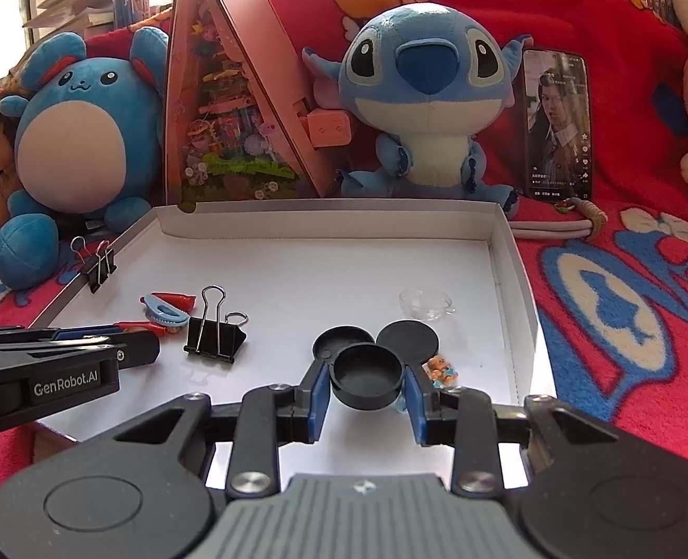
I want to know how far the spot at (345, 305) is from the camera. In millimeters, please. about 241 millimeters
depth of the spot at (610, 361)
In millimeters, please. about 178 millimeters
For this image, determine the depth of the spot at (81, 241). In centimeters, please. about 37 centimeters
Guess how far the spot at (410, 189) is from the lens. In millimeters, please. about 318 millimeters
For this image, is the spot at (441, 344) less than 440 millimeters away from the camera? yes
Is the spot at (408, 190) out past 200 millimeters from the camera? yes
